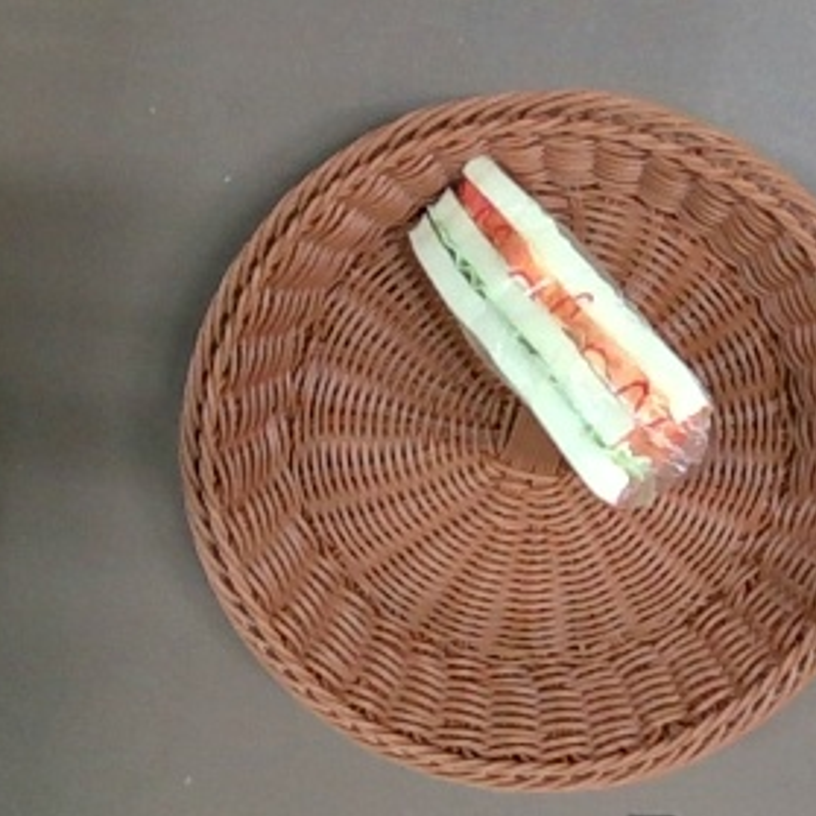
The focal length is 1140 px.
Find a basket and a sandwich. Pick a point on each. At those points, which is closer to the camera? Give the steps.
Basket: pixel (399, 639), depth ≈ 52.1 cm
Sandwich: pixel (563, 331), depth ≈ 40.5 cm
Depths: 40.5 < 52.1
Answer: sandwich
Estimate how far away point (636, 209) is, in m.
0.48
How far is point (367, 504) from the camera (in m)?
0.51
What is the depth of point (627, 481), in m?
0.38
